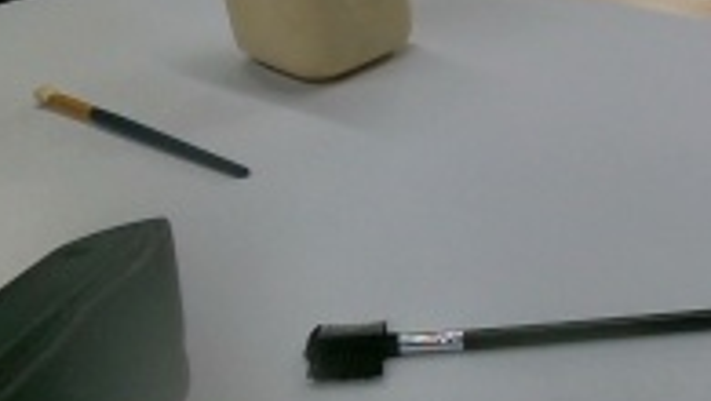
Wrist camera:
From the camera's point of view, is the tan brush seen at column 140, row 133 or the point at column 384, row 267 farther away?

the tan brush seen at column 140, row 133

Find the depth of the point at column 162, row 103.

around 17 in

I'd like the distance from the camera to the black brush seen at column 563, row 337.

around 9 in

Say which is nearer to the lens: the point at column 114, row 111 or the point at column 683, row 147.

the point at column 683, row 147

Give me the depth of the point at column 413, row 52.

around 18 in

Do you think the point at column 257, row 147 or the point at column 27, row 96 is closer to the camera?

the point at column 257, row 147

